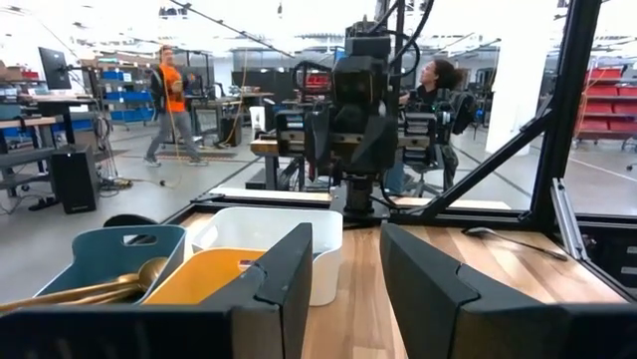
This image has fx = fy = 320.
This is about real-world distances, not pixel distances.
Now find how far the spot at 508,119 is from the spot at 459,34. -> 1.40 m
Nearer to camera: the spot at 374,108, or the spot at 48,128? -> the spot at 374,108
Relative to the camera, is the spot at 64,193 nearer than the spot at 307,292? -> nope
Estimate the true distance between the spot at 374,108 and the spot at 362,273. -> 0.25 m
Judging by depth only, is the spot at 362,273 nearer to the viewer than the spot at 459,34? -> yep
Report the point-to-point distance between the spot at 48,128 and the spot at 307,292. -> 4.27 m
